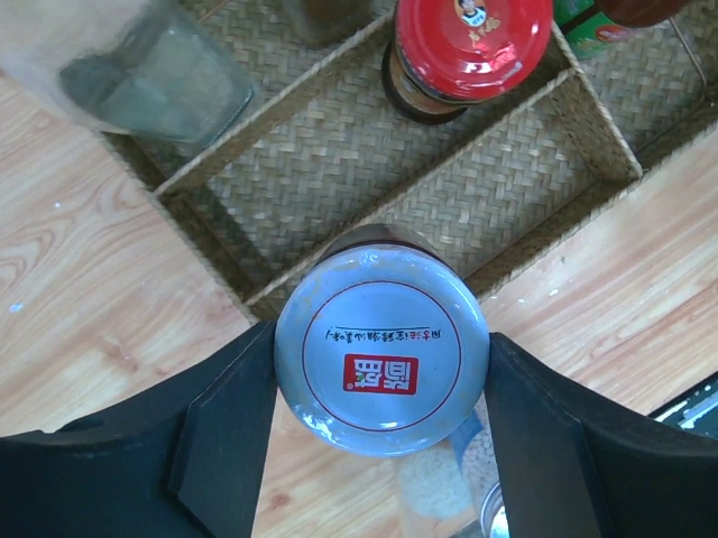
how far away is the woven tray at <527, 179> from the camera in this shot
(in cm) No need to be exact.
approx. 35cm
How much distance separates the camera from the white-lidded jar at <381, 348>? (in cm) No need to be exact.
approx. 13cm
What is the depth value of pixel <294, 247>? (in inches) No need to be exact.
approx. 14in
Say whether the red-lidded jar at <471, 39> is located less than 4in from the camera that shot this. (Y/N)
N
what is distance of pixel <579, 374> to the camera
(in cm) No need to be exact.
approx. 38cm
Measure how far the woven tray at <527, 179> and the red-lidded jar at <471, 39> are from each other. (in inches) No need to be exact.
approx. 7in
